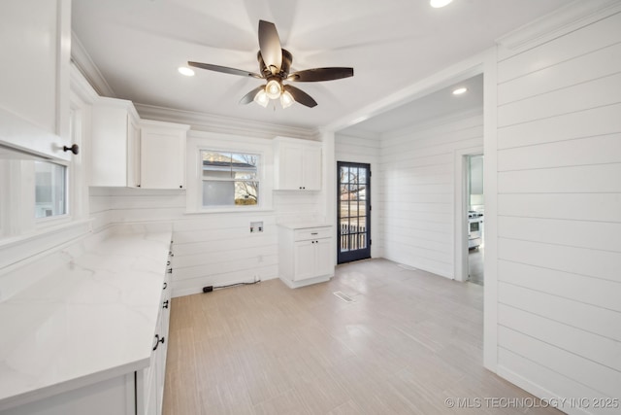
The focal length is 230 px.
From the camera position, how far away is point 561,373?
1579 millimetres

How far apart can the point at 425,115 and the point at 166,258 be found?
426 cm

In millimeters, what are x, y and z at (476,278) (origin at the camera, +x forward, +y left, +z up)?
(3994, -2877, -1225)

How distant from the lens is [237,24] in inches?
66.2

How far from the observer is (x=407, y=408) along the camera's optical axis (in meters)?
1.59

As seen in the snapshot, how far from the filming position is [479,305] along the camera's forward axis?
299 centimetres

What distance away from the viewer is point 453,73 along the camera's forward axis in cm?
218

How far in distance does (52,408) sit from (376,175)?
5.33 m

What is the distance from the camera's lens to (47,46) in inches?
30.7

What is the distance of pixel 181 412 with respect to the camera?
1.56 meters

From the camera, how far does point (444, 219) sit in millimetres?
4051

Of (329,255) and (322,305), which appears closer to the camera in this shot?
(322,305)

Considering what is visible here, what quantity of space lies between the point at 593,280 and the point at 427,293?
6.91 feet

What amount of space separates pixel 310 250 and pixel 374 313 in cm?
131

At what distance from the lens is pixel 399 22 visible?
5.51 feet

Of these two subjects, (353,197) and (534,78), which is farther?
(353,197)

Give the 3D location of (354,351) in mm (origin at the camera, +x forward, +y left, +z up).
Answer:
(2154, -412, -1339)

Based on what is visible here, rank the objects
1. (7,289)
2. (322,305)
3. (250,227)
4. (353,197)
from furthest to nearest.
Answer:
1. (353,197)
2. (250,227)
3. (322,305)
4. (7,289)

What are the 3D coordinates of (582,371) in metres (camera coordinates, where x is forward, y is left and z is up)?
(1.49, -1.76, -1.06)

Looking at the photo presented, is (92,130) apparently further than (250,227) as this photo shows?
No

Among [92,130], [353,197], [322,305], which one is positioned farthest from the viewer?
[353,197]

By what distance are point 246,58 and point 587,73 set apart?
247 centimetres

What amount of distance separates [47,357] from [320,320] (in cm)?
234
